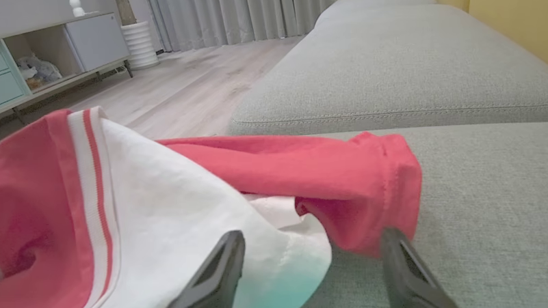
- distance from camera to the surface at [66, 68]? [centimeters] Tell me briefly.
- The depth of the surface at [66, 68] is 258.4 centimeters.
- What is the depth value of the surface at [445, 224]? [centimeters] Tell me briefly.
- The surface at [445, 224] has a depth from the camera of 17.5 centimeters.
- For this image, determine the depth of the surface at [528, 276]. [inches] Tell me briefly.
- The estimated depth of the surface at [528, 276] from the camera is 5.3 inches.
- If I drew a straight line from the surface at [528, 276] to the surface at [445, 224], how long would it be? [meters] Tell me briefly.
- Straight-line distance, the surface at [528, 276] to the surface at [445, 224]: 0.048 meters.
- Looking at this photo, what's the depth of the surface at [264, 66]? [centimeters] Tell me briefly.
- In camera coordinates, the surface at [264, 66] has a depth of 254.5 centimeters.
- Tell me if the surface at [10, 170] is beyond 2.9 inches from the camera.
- yep
